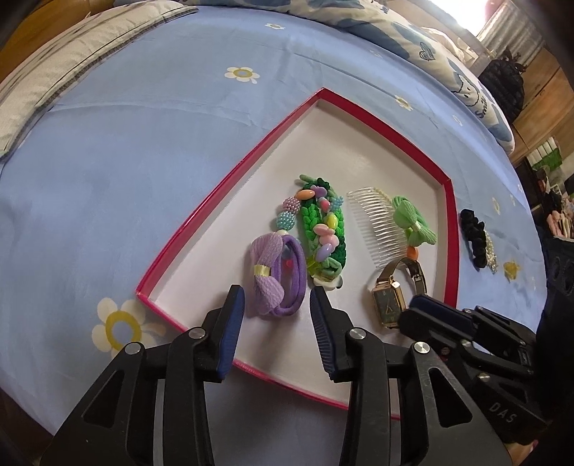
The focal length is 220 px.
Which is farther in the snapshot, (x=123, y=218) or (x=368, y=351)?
(x=123, y=218)

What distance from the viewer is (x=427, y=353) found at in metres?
0.060

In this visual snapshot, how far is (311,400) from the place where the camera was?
113 mm

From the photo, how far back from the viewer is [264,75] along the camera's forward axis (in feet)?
0.794

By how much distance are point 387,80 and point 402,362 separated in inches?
21.20

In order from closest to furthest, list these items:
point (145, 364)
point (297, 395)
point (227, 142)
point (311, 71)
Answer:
point (145, 364) → point (297, 395) → point (227, 142) → point (311, 71)

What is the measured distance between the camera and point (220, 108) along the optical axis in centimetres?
19.7

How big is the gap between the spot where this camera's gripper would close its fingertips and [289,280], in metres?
0.012

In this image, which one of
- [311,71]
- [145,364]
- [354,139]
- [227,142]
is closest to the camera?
[145,364]

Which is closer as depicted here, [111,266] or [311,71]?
[111,266]

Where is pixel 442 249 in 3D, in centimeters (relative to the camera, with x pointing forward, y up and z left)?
(19.4, -1.5, -18.3)

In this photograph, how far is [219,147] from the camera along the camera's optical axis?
0.578 ft

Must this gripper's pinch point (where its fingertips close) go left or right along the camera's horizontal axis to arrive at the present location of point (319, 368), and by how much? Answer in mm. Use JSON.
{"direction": "right", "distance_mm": 29}

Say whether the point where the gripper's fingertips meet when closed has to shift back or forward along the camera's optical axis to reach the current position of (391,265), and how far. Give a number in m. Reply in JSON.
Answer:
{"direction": "forward", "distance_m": 0.024}

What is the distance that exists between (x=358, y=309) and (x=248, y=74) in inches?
11.79

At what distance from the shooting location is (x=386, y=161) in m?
0.233

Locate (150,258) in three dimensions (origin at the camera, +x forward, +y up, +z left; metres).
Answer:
(0.126, -0.015, 0.081)

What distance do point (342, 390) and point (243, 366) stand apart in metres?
0.081

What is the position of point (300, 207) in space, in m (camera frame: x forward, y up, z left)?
(0.159, 0.021, -0.017)

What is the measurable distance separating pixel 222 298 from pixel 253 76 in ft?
0.883

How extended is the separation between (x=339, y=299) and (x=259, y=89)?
24.5 cm

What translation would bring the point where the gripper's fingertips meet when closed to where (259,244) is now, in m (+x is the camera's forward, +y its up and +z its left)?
(0.006, 0.030, 0.010)

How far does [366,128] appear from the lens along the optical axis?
0.243 m

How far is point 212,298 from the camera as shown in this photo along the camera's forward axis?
127 mm

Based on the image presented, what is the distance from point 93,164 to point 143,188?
68 millimetres

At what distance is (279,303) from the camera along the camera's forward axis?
0.118 metres
